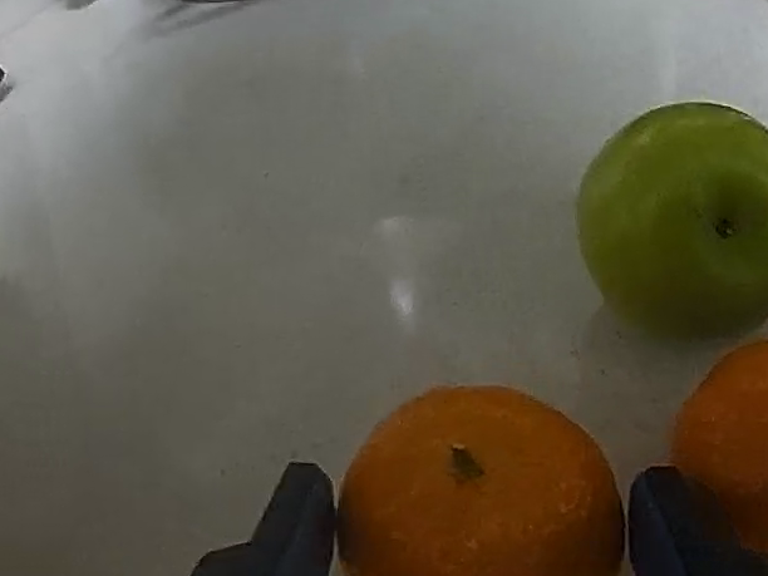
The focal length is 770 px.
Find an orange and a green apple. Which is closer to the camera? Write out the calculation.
Orange: at (478, 510), depth ≈ 10.7 cm
Green apple: at (694, 203), depth ≈ 14.2 cm
Comparison: 10.7 < 14.2
Answer: orange
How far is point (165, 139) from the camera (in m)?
0.261
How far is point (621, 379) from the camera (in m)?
0.165
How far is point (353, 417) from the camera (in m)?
0.166
